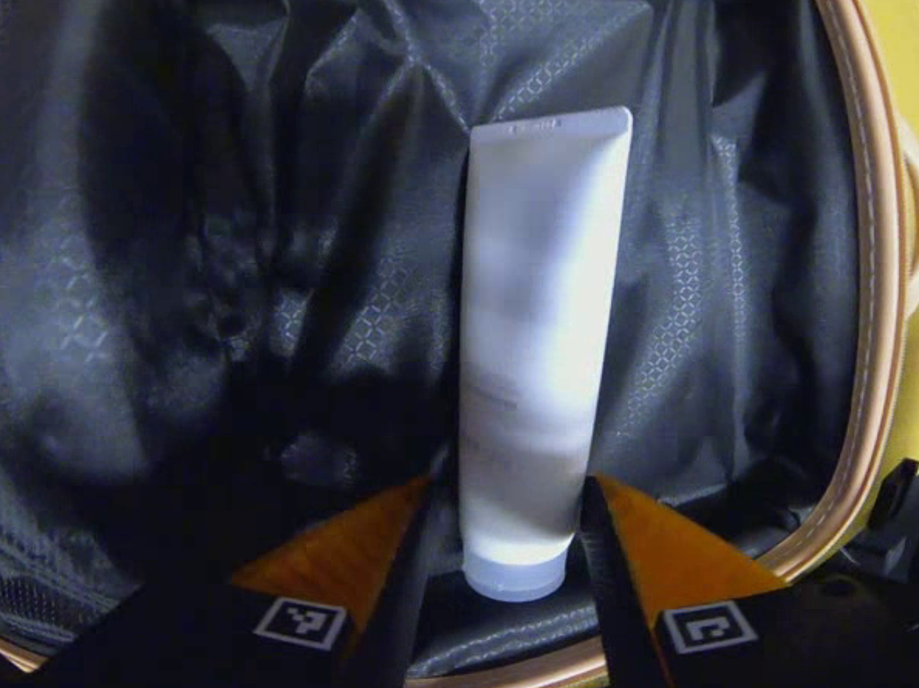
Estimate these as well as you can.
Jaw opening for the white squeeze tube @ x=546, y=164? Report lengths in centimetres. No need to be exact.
4
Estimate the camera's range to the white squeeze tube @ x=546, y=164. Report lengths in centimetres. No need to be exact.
11
